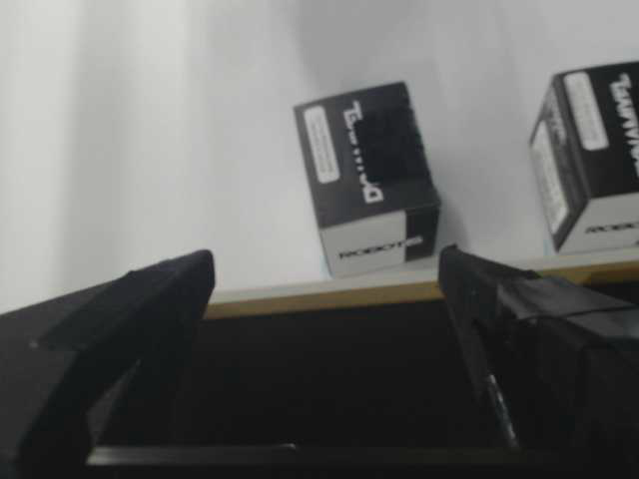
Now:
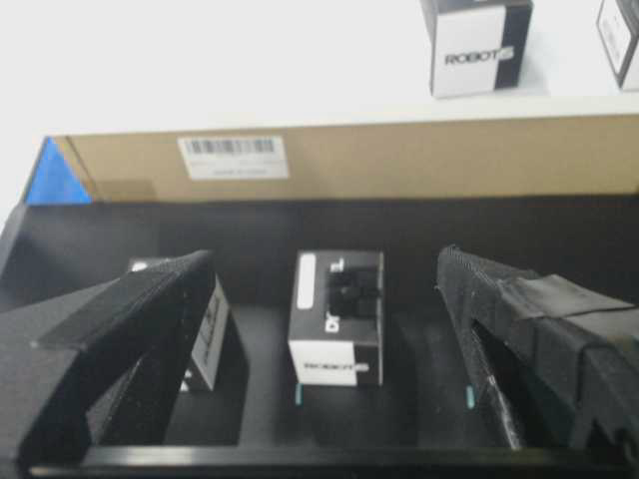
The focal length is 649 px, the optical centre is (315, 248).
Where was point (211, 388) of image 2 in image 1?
out of view
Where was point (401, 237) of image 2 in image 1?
[323, 367]
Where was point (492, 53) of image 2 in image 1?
[397, 243]
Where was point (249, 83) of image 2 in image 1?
[112, 259]
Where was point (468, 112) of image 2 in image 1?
[378, 283]
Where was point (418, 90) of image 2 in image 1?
[316, 263]
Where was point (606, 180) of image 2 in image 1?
hidden
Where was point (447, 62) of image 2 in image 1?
[343, 257]
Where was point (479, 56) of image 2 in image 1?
[381, 247]
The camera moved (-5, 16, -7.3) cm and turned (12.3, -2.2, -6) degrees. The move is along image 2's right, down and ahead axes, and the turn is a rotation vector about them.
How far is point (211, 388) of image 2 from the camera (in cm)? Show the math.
Same point in image 1: out of view, so can't triangulate
Depth by eye ≈ 37.8 cm
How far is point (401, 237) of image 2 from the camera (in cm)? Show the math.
Same point in image 1: (323, 367)
Lens distortion: small
With the camera's turn undone = (323, 367) rotated by (-12.3, 2.2, 6) degrees = (328, 521)
Parallax in y = 521 - 237 = 284 px
Pixels from centre = 521 - 248 = 273 px
Depth = (focal length * move down - pixels from centre * move ahead) / parallax = (649 * 16 - 273 * (-7.3)) / 284 = (10384 - (-1992.9)) / 284 = 12376.9 / 284 = 43.6 cm
